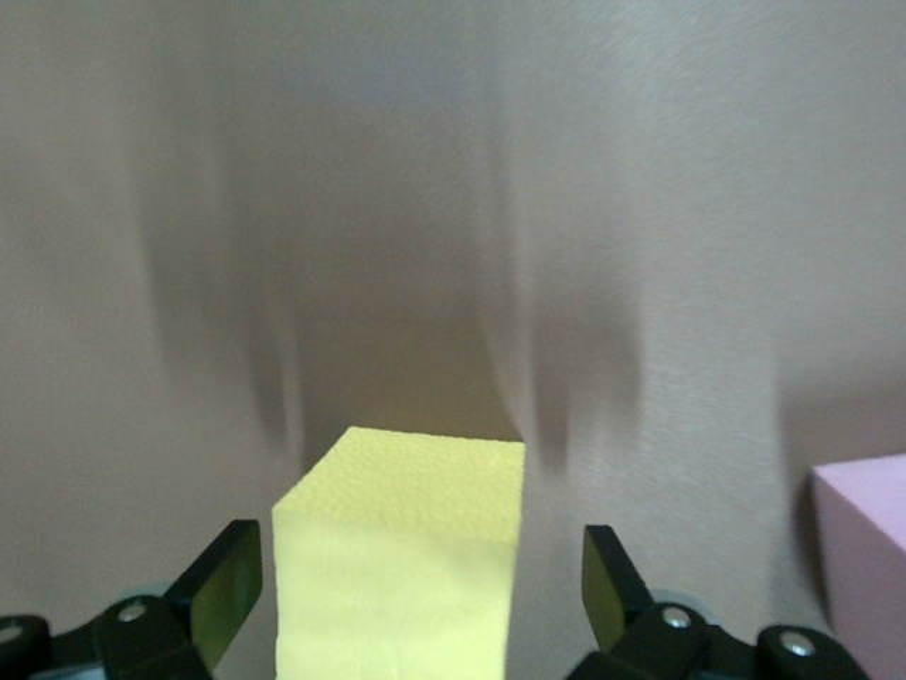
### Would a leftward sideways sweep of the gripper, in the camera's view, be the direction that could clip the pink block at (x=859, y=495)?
no

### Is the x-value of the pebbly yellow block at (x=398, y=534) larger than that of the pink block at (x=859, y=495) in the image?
no

